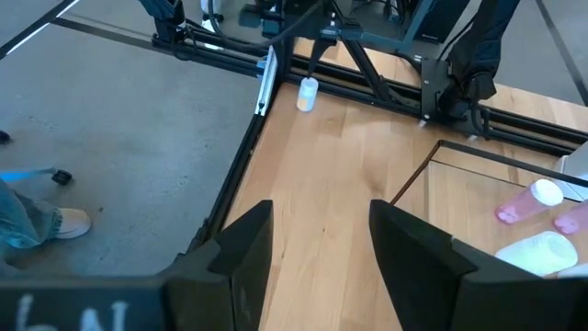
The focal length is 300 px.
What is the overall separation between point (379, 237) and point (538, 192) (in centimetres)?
28.8

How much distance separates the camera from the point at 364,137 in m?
0.574

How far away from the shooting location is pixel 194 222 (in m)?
1.232

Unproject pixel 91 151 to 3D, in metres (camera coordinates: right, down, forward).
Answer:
(-0.918, -0.065, 1.345)

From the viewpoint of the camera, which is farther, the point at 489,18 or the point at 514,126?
the point at 514,126

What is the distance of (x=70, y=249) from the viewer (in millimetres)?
1117

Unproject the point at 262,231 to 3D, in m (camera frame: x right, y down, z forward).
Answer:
(-0.009, 0.018, 0.083)

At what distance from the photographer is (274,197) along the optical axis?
18.96 inches

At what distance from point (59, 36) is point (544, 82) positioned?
10.138 feet

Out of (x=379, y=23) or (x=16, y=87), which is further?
(x=379, y=23)

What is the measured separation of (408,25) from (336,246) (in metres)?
1.905

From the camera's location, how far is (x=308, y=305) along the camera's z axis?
399mm

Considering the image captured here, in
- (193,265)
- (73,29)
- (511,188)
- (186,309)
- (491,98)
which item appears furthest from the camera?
(73,29)

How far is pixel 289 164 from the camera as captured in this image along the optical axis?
1.706ft

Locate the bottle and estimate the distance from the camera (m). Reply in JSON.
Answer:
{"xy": [308, 94], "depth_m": 0.553}

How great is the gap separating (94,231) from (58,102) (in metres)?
0.751

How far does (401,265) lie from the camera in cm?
8.2

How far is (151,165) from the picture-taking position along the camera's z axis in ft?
4.416
